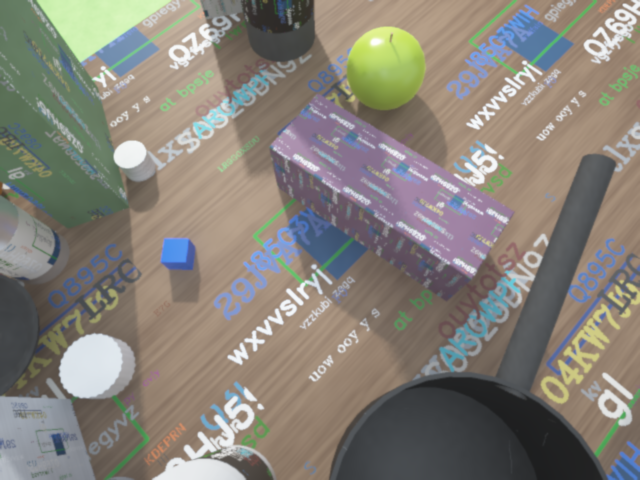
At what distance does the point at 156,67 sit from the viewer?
49.0 cm

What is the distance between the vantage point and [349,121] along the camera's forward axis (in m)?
0.375

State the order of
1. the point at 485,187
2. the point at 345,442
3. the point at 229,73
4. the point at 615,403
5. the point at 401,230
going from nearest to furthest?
1. the point at 345,442
2. the point at 401,230
3. the point at 615,403
4. the point at 485,187
5. the point at 229,73

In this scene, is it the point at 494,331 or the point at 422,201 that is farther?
the point at 494,331

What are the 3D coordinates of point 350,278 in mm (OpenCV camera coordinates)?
(28, 35, 401)

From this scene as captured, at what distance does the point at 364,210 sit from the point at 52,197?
0.262 m

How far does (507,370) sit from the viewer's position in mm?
283

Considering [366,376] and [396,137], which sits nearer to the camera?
[366,376]

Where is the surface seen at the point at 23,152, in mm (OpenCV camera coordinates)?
(-212, -63, 316)

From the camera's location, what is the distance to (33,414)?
1.016 ft

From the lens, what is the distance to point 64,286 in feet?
1.315

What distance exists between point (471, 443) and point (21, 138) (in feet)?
1.315

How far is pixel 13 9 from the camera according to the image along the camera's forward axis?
31.6cm

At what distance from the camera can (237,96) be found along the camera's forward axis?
0.475 metres

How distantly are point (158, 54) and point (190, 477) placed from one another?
0.441 metres

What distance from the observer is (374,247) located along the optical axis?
1.305ft

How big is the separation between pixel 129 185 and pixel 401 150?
0.875 feet
